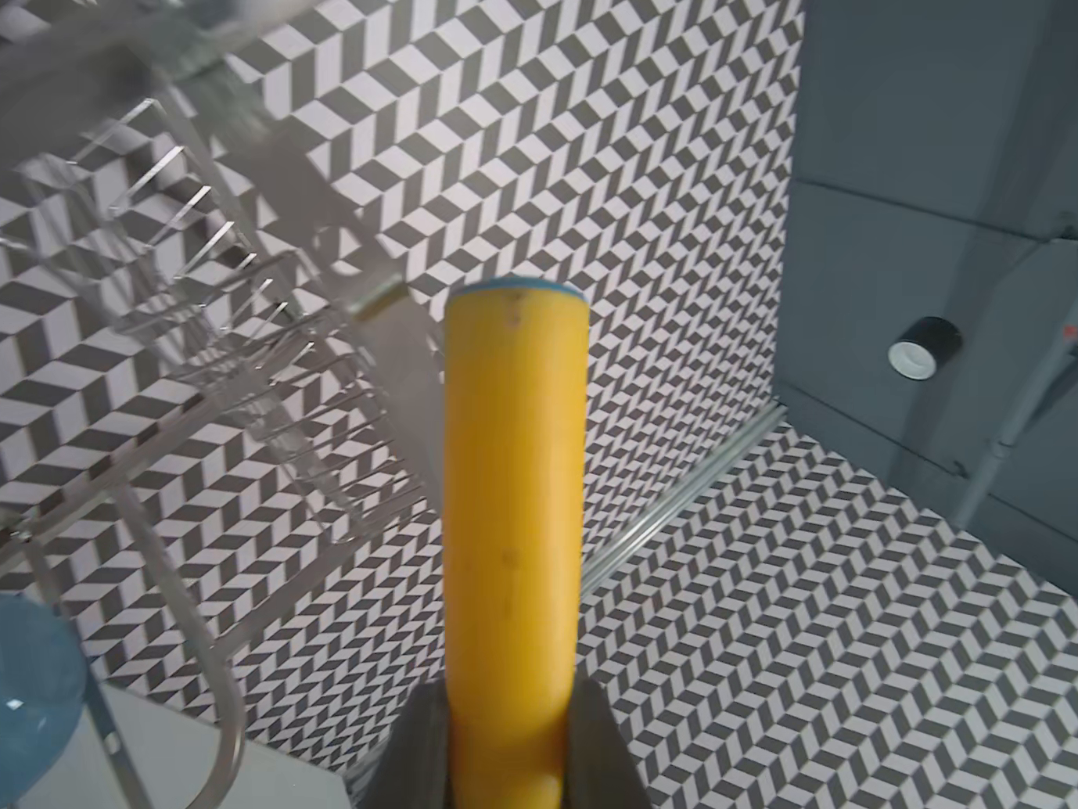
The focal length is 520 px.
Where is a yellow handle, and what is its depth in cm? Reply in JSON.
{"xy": [517, 323], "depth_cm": 7.4}
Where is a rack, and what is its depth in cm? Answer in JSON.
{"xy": [256, 317], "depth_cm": 42.6}
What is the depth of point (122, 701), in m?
0.49
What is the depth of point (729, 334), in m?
0.79
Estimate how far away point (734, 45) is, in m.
0.53
